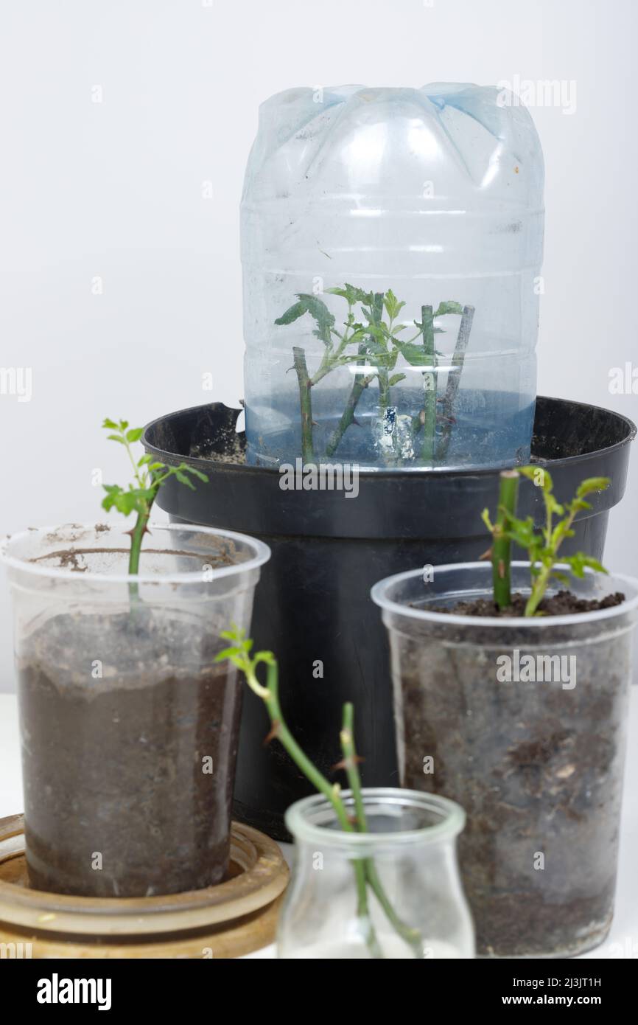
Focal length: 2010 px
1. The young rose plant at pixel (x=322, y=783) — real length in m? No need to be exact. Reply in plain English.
The length of the young rose plant at pixel (x=322, y=783) is about 0.13 m.
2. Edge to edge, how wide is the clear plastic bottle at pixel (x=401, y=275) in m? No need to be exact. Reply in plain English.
The estimated width of the clear plastic bottle at pixel (x=401, y=275) is 0.14 m.
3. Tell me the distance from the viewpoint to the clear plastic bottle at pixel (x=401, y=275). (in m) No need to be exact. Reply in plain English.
From where the picture was taken, the clear plastic bottle at pixel (x=401, y=275) is about 0.98 m away.
